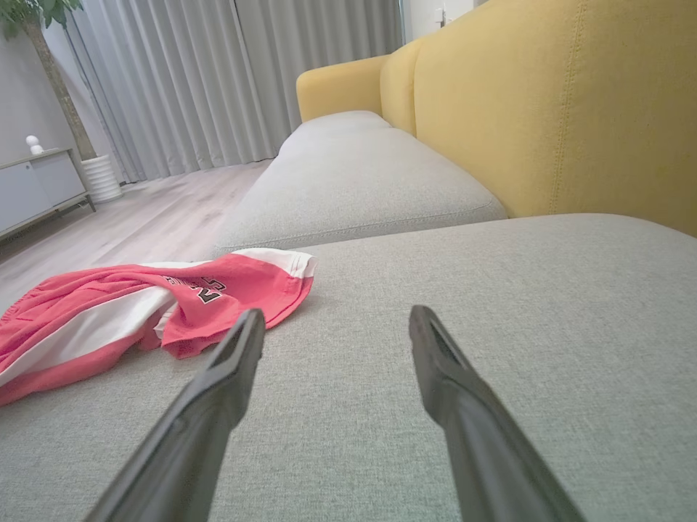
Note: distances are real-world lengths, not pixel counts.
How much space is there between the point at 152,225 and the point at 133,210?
24.38 inches

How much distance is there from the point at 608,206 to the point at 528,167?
0.14 metres

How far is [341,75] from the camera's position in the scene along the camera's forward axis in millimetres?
2665

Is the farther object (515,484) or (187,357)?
(187,357)

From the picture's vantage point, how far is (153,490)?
0.06m

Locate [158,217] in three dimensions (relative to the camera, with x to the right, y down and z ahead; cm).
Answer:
(-123.6, -28.7, 229.5)

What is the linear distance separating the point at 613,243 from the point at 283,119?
3626 millimetres

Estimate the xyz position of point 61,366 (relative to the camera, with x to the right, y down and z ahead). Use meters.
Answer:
(-0.223, 0.082, 0.258)

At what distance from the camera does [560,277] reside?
317mm

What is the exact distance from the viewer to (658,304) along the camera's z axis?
10.51 inches

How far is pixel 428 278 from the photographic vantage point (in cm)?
33.8

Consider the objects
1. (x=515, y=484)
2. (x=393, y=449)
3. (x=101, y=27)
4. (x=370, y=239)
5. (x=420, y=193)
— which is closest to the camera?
(x=515, y=484)

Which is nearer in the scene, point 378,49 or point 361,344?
point 361,344

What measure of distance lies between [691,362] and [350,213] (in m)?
0.51

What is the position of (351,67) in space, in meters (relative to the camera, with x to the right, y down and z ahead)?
(0.020, -1.394, 2.679)

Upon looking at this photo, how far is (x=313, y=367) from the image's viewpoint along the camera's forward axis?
9.71 inches

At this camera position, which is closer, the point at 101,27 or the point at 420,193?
the point at 420,193

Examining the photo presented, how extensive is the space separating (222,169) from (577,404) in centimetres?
382.2

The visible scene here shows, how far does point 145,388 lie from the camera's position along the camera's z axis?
9.75 inches

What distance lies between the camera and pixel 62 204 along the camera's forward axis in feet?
8.02

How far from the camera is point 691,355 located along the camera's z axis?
0.22 m

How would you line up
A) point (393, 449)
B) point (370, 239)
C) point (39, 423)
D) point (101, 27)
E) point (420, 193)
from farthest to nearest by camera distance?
1. point (101, 27)
2. point (420, 193)
3. point (370, 239)
4. point (39, 423)
5. point (393, 449)

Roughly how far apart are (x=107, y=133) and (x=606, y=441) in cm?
443.9
